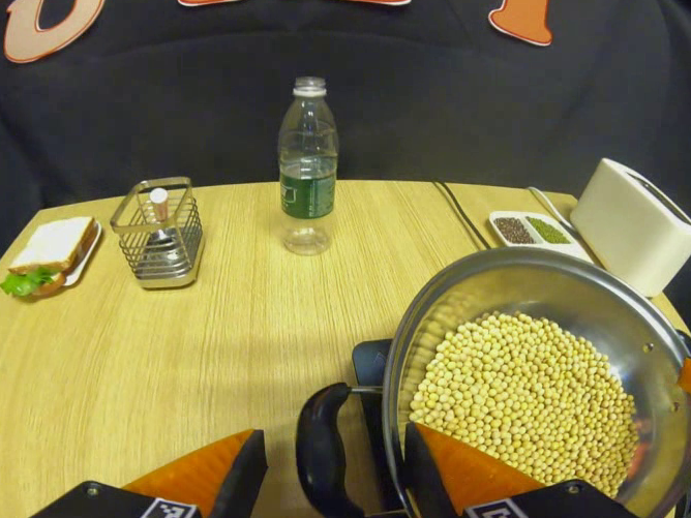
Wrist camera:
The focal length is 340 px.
What distance is the steel pot at (496,288) from the camera at? (in cm) Roughly is fine. Spell it out.
Answer:
Twenty-five centimetres.
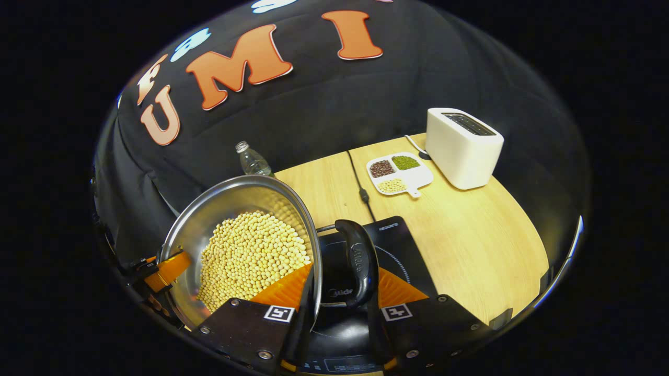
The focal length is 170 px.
What distance is pixel (423,298) from the camera at? (in cm) Roughly is fine. Spell it out.
Answer:
Seven centimetres.
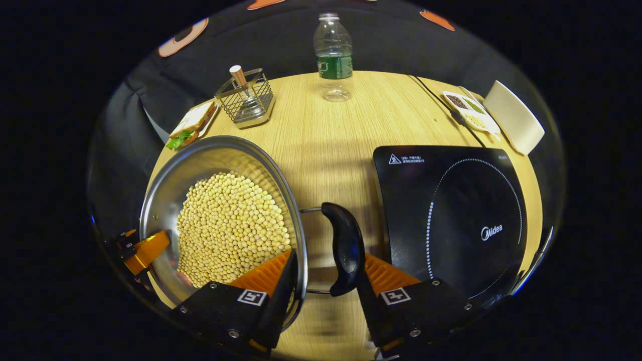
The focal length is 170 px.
What distance is the pot at (200,160) from the camera at? (in cm) Roughly is fine. Spell it out.
Answer:
Sixteen centimetres.
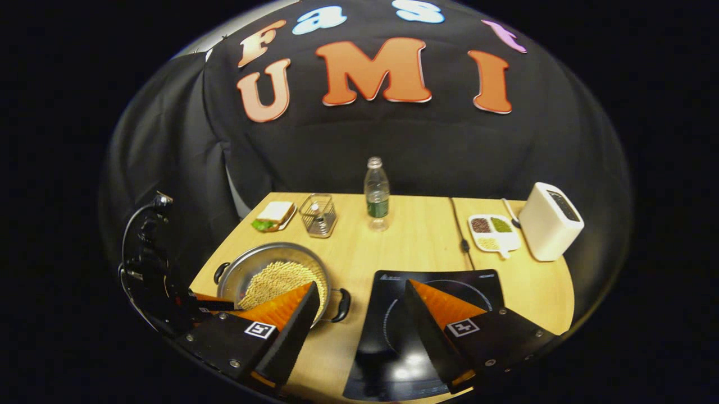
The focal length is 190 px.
What distance is the pot at (269,275) from the camera at? (in cm) Roughly is fine. Spell it out.
Answer:
Thirty-nine centimetres.
